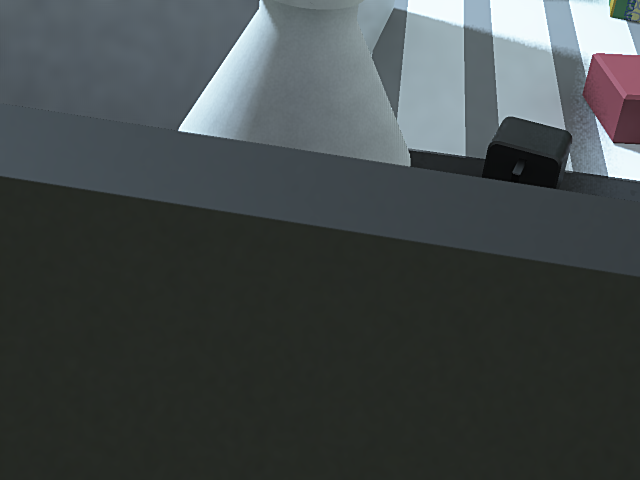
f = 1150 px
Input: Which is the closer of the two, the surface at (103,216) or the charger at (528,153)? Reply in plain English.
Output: That's the surface at (103,216).
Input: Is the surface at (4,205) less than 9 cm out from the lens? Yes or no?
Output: no
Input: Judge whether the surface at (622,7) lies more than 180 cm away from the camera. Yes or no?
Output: no
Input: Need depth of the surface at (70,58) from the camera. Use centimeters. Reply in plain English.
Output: The depth is 57.2 cm.
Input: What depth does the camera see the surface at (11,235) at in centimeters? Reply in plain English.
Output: 16.0 cm, roughly.
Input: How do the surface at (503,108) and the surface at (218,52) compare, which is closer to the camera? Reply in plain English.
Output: It's the surface at (218,52).
